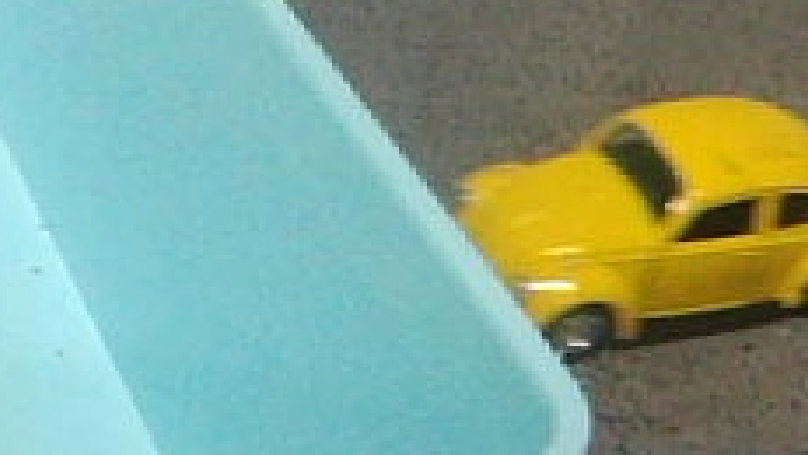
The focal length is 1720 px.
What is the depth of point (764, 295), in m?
0.372
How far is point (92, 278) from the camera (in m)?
0.329
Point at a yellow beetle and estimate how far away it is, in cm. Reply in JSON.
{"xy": [697, 204], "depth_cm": 35.2}
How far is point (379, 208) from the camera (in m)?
0.225
